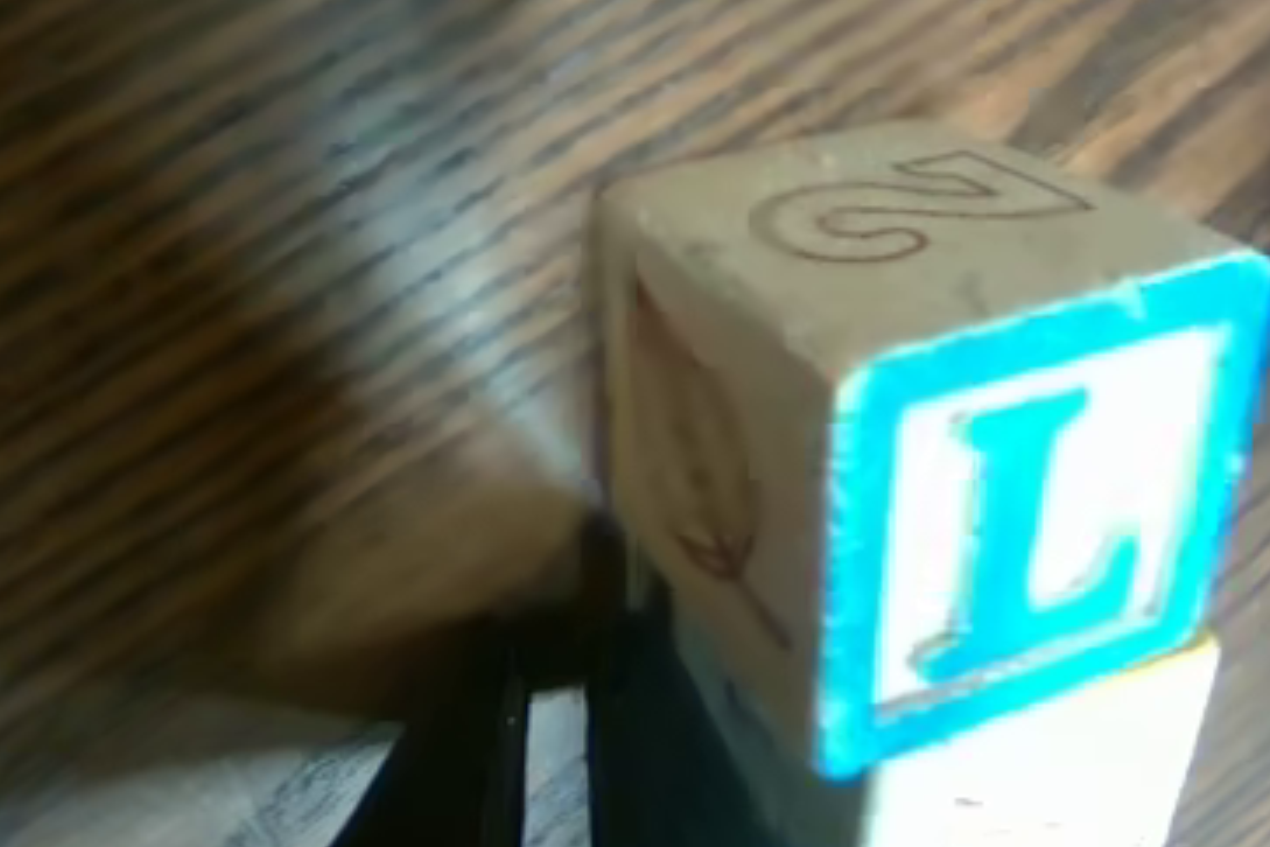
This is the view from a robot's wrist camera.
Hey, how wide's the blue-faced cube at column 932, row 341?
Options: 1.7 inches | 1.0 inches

1.7 inches

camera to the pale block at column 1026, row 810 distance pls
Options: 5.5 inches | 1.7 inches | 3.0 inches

3.0 inches

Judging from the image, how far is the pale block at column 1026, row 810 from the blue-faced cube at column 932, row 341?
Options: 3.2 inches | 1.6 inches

1.6 inches

